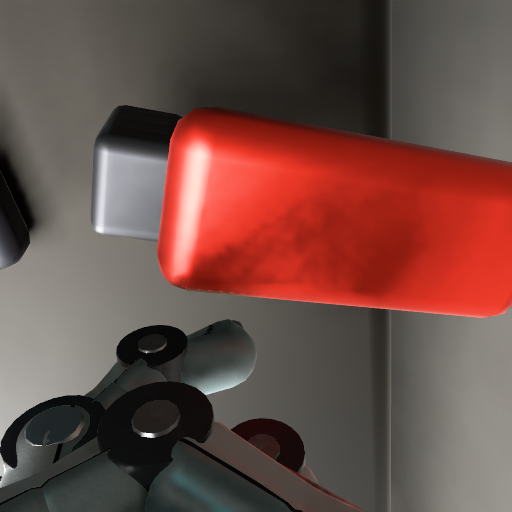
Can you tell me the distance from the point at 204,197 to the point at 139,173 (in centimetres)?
1.3

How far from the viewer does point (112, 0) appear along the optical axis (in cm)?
11.2

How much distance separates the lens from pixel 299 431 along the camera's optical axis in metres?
0.203

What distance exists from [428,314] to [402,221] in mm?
749

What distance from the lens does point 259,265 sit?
3.30 inches

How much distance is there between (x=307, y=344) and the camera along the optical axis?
17.8 centimetres

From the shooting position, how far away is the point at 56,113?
123mm

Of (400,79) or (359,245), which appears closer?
(359,245)

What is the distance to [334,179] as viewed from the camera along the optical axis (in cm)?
7.8

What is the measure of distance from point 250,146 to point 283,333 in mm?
112

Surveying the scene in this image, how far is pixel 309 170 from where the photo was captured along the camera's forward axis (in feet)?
0.250

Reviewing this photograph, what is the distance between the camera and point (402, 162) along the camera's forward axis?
0.080 metres

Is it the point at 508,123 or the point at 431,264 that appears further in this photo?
the point at 508,123

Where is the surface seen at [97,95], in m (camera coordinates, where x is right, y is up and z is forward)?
(-0.043, 0.044, 0.122)

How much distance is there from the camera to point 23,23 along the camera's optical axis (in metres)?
0.112

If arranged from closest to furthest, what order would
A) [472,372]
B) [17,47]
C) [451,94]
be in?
[17,47] < [451,94] < [472,372]

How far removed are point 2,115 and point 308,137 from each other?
0.092m

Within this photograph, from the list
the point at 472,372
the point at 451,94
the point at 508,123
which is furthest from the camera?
the point at 472,372

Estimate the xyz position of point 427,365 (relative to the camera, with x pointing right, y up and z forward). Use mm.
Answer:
(318, -203, 826)

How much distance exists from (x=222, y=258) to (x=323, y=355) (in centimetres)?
11.3

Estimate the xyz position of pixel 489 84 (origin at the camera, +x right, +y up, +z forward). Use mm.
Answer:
(254, 187, 485)

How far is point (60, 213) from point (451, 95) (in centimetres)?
55.8

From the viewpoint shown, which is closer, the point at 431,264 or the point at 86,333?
the point at 431,264
